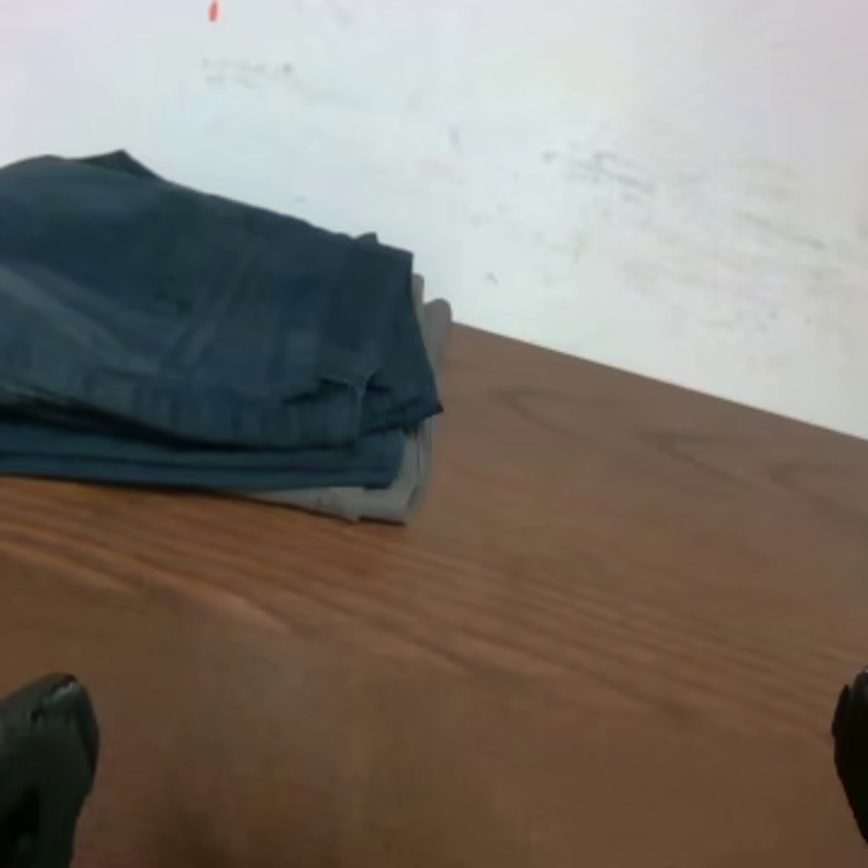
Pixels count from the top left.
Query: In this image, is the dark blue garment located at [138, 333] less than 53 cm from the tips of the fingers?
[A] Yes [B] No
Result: A
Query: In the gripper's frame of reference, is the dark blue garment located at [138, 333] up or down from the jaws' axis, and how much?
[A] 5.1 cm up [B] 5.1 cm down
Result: B
